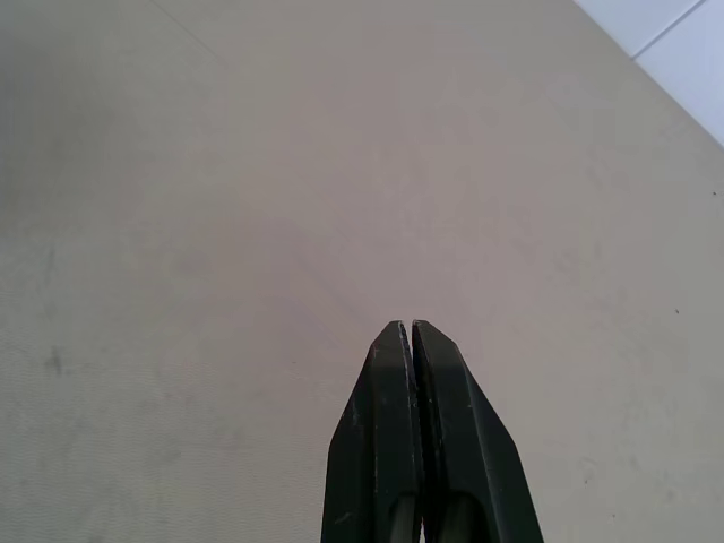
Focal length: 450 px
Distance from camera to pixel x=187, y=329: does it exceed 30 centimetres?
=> No
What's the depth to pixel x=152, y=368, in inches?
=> About 6.2 inches.
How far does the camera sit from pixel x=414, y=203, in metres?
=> I'd say 0.240 metres.
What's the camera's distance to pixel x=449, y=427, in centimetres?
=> It's 6.7 centimetres away.
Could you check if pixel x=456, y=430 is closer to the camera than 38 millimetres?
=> No
